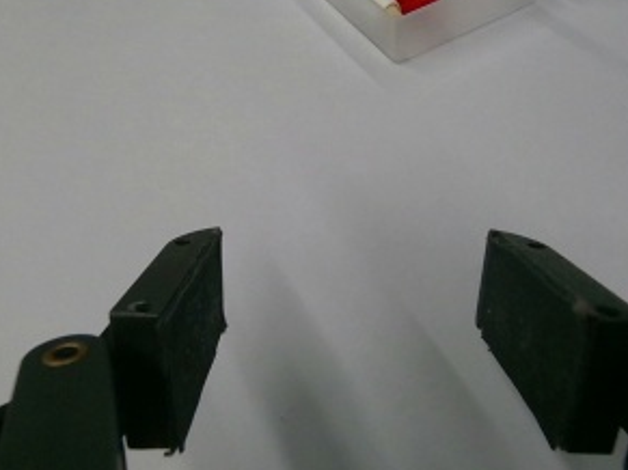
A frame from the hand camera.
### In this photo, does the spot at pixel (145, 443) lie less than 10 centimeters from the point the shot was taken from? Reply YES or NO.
YES.

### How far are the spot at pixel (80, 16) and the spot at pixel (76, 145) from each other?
About 9.6 centimeters.

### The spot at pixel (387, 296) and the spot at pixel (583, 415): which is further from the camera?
The spot at pixel (387, 296).

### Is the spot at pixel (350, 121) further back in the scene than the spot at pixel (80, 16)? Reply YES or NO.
NO.

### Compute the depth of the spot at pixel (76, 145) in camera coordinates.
About 18.0 centimeters.

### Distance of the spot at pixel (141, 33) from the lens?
About 21.6 centimeters.

